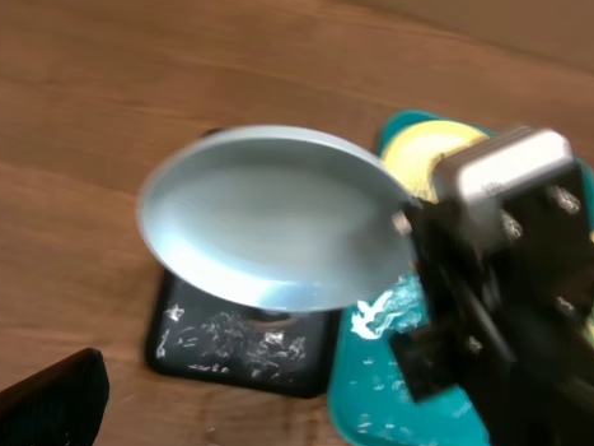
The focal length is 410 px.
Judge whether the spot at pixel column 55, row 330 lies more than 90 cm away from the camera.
nope
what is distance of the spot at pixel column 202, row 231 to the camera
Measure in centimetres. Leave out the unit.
28.7
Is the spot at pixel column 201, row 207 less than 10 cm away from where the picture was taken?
nope
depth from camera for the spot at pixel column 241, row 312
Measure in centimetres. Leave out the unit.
44.9
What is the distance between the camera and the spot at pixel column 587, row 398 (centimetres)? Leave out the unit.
6.9
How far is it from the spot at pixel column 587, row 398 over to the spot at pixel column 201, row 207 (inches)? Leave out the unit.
9.2
